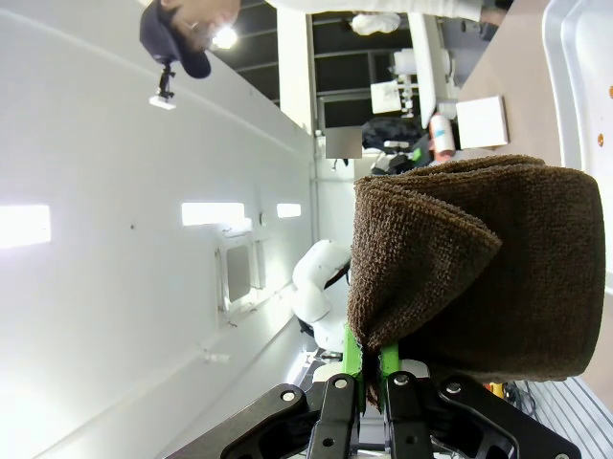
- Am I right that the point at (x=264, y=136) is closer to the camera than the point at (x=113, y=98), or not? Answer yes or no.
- no
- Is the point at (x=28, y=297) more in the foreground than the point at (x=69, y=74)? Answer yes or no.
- yes
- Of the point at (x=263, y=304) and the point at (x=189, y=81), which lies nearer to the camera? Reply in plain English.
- The point at (x=189, y=81) is closer to the camera.
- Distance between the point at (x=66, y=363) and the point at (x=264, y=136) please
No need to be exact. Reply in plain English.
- My estimate is 3.4 m.
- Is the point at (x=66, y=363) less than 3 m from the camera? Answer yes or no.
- yes
